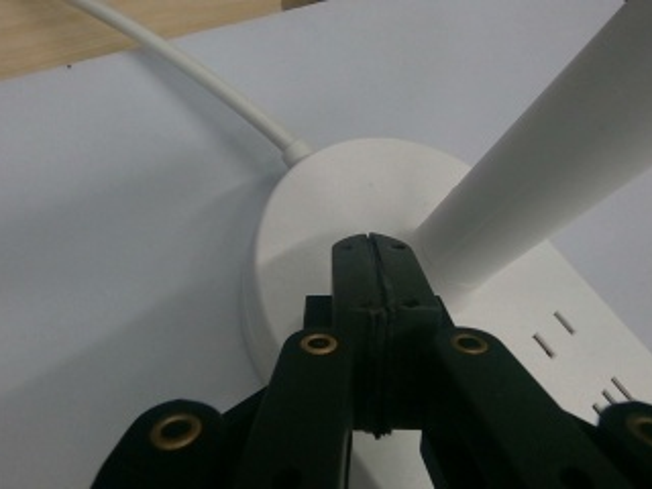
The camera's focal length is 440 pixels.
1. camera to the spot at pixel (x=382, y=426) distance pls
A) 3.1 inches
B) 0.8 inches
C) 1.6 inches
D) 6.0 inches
A
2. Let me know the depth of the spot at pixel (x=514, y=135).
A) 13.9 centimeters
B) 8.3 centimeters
B
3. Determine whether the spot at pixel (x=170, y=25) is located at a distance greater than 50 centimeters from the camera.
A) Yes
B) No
B
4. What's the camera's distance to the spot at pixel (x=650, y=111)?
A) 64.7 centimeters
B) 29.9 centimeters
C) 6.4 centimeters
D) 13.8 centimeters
C
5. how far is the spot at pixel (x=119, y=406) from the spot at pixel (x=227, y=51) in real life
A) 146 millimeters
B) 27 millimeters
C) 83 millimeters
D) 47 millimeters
A
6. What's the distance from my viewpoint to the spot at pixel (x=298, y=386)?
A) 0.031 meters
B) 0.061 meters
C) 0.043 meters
B
